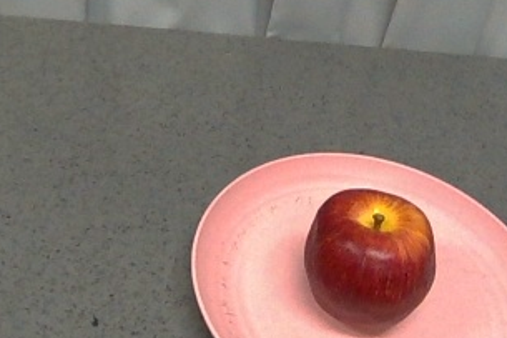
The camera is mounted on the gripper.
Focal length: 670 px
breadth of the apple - 7.3 cm.
